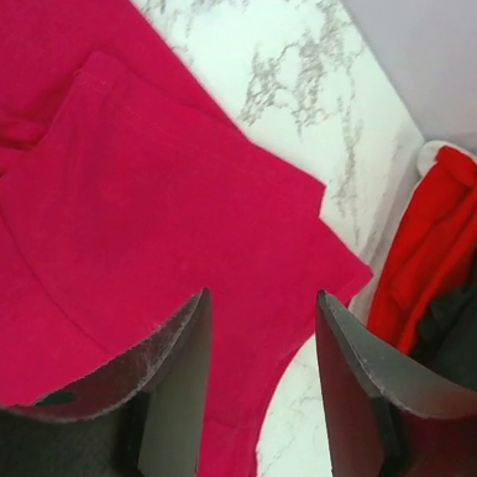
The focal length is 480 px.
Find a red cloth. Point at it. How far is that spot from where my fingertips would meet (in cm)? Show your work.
Where the fingertips would meet: pixel (262, 304), depth ≈ 14.9 cm
Red cloth: pixel (461, 199), depth ≈ 37.8 cm
Forward = object depth − fingertip depth = 37.8 − 14.9 = 22.9 cm
Right of the fingertips ≈ 15.4 cm
Down from the fingertips ≈ -5.0 cm
Straight-line distance = √(forward² + right² + down²) = √(22.9² + 15.4² + (-5.0)²) = 28.0 cm
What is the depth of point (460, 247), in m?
0.357
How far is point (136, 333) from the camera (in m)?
0.273
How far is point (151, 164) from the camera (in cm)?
27.5
